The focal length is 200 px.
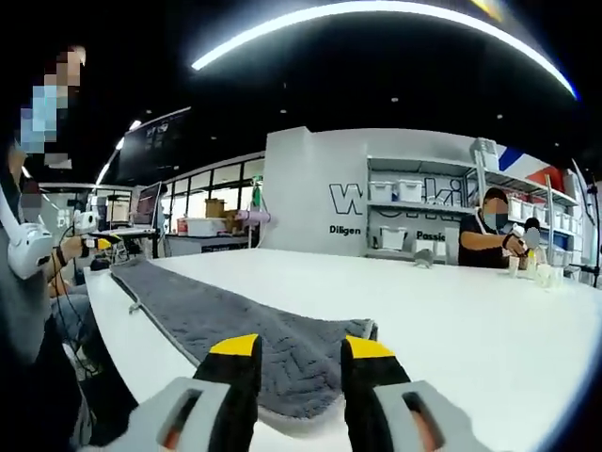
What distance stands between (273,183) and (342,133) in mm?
1389

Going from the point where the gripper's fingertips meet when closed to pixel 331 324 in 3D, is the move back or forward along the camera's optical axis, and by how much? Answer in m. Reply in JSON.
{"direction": "forward", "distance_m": 0.122}

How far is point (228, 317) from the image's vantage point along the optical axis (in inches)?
10.64

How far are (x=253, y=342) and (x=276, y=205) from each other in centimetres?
311.4

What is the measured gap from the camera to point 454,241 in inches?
47.38

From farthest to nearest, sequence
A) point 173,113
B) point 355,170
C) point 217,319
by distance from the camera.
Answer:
point 355,170 > point 173,113 > point 217,319

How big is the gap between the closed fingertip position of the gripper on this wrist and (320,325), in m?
0.14

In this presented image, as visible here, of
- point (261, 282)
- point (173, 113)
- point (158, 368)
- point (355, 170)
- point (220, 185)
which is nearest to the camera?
point (158, 368)

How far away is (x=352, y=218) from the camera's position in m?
2.77

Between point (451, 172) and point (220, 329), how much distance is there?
9.691 feet

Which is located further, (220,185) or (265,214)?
(220,185)

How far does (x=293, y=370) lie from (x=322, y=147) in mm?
3181

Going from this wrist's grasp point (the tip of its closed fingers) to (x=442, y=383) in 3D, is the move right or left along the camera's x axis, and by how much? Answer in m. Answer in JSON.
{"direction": "right", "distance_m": 0.144}

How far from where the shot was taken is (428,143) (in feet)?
7.38

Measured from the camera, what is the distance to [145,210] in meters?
0.83

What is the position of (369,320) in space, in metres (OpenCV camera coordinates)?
(0.085, 0.099, 0.230)

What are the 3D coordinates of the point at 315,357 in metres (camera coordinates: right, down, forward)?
(0.013, 0.117, 0.178)

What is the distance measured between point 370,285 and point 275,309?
34.0 cm

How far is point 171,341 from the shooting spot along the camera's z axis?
0.670ft

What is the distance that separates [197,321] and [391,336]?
11.73 inches

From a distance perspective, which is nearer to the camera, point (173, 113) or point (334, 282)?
point (334, 282)

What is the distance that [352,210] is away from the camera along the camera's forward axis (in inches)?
108.93

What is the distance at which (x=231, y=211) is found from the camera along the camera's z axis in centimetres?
300.4

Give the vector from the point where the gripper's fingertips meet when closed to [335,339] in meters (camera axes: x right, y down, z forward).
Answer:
(0.028, 0.061, 0.090)

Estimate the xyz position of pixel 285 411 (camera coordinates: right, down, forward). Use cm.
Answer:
(-1.4, 13.3, 11.5)

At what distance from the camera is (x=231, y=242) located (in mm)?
2646

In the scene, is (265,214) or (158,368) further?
(265,214)
